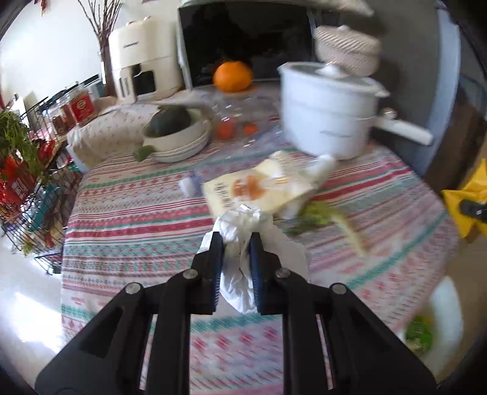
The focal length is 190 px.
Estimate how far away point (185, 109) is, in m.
0.40
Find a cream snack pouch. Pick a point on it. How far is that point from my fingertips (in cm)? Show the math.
Where the fingertips would meet: pixel (235, 240), depth ≈ 13.1 cm
Cream snack pouch: pixel (266, 187), depth ≈ 26.2 cm
Forward = object depth − fingertip depth = 26.2 − 13.1 = 13.1 cm
Right of the fingertips ≈ 4.3 cm
Down from the fingertips ≈ -4.1 cm
Distance = √(forward² + right² + down²) = √(13.1² + 4.3² + (-4.1)²) = 14.4 cm
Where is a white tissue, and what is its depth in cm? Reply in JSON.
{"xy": [236, 227], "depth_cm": 11.7}
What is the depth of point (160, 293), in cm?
6.5
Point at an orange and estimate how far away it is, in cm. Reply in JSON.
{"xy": [232, 76], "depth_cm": 32.8}
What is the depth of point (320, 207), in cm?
27.5
